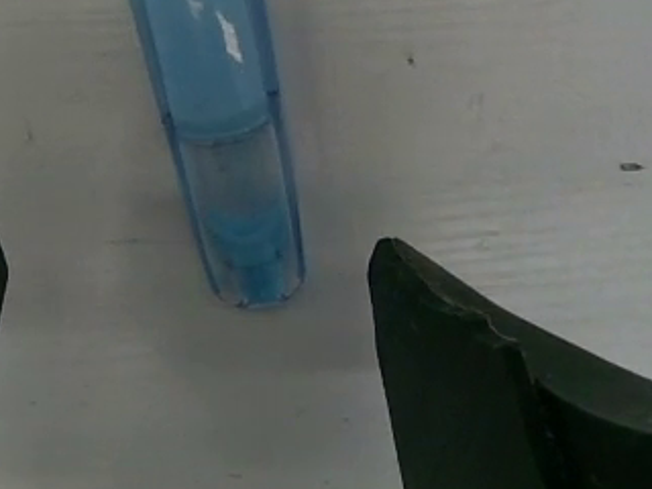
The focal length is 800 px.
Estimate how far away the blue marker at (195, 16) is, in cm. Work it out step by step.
Actual size ≈ 2.5 cm
Opposite edges: (137, 28), (263, 3)
Size in pixels = √((263 - 137)² + (28 - 3)²) = 128 px
Distance = focal length × actual size / size in pixels = 800 × 2.5 / 128 = 15.6 cm
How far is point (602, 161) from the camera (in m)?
0.166
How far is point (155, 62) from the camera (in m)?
0.158
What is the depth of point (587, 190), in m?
0.167
